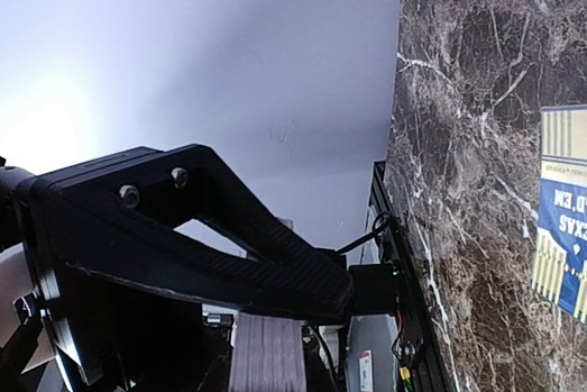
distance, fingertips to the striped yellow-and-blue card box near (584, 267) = 13 cm.
